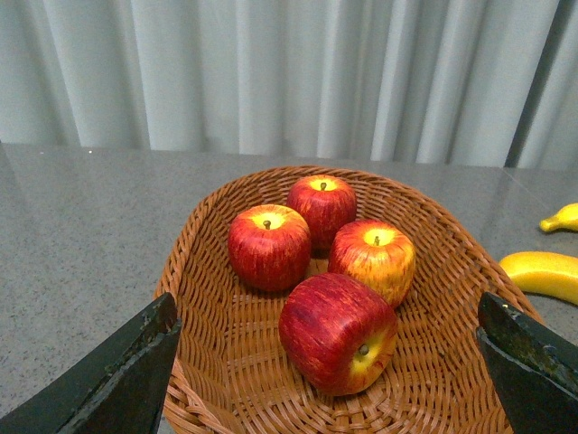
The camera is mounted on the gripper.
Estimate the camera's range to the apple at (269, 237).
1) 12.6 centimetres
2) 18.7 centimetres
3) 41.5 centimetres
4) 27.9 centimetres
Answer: 4
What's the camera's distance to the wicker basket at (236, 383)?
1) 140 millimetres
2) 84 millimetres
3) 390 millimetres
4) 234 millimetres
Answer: 4
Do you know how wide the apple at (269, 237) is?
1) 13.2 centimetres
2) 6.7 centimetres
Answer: 2
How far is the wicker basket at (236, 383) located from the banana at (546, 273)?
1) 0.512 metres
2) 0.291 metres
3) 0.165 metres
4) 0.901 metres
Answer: 2
